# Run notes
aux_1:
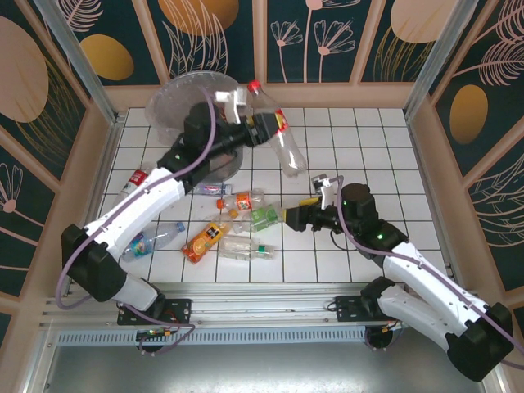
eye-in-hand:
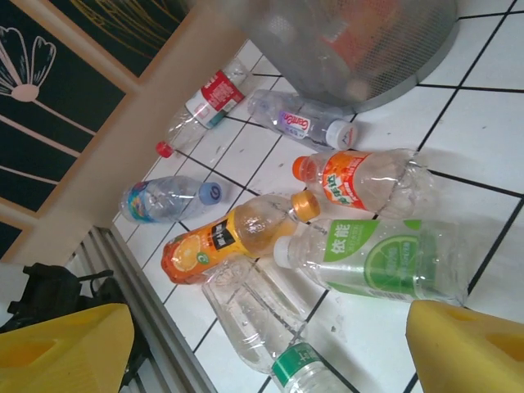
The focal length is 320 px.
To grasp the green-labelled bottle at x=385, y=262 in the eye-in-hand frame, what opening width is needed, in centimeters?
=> 6.0
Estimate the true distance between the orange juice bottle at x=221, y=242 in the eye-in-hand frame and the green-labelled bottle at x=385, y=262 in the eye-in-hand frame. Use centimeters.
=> 17.9
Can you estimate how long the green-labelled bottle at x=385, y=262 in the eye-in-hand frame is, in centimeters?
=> 15.8
